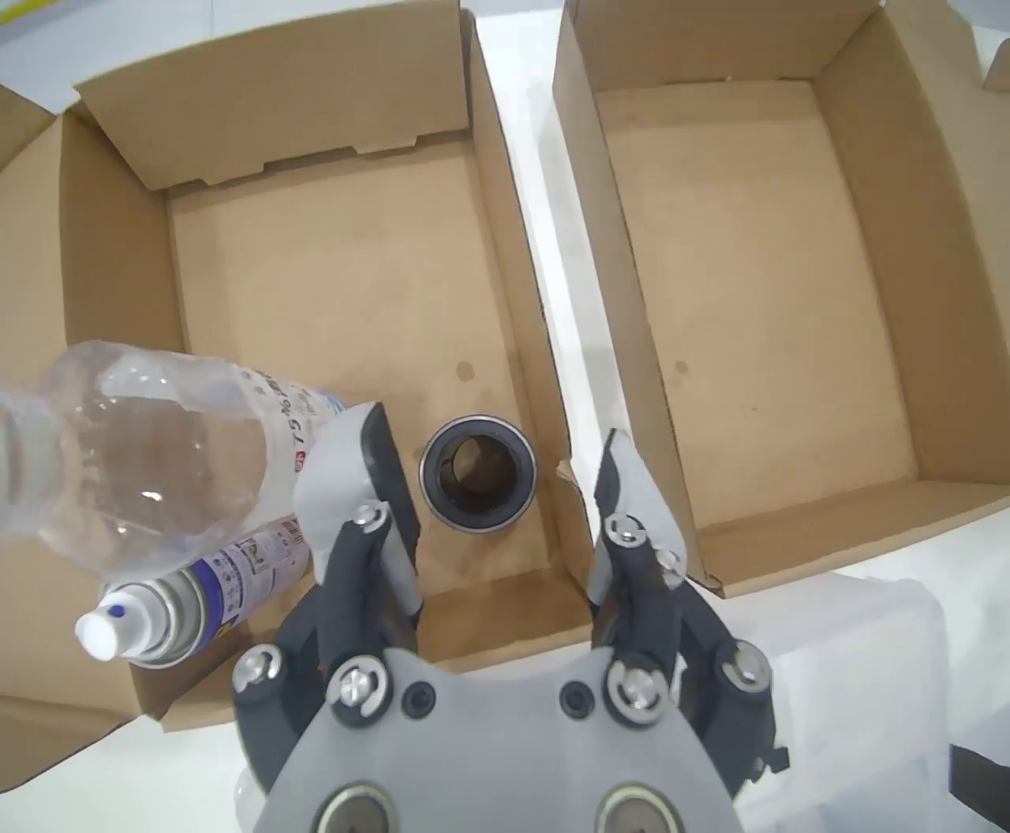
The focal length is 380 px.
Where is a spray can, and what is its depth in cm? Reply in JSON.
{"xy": [149, 622], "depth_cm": 11.9}
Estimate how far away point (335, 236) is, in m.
0.231
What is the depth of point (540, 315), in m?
0.172
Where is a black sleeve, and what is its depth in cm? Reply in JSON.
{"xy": [476, 474], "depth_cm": 23.0}
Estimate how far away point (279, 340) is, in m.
0.229
